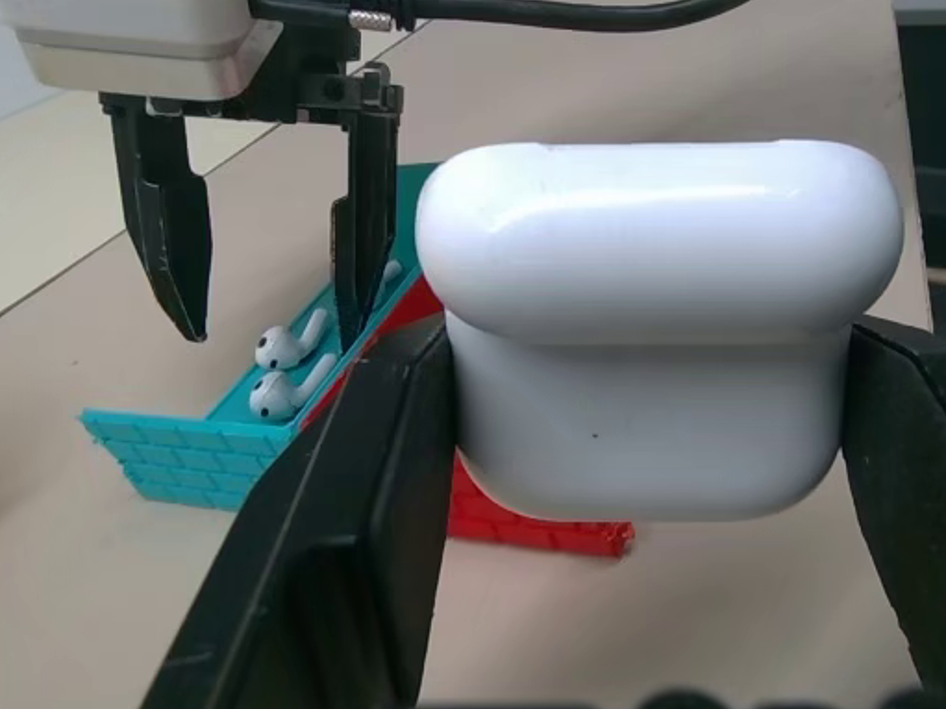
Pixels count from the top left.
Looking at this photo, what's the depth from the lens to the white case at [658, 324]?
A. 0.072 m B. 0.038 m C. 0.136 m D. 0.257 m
A
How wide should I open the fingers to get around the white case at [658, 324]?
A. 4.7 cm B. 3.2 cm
A
